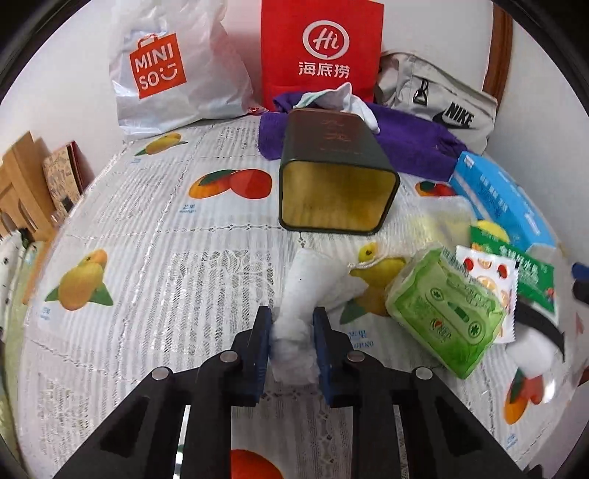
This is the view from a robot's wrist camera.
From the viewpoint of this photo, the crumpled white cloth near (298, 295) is 12.4 centimetres away.
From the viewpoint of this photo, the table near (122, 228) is 17.0 centimetres away.
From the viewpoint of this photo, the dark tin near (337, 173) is 13.4 centimetres away.
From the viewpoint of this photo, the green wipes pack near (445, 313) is 9.9 centimetres away.
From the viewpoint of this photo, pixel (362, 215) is 16.1 centimetres away.
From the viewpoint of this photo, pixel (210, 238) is 16.7 centimetres away.
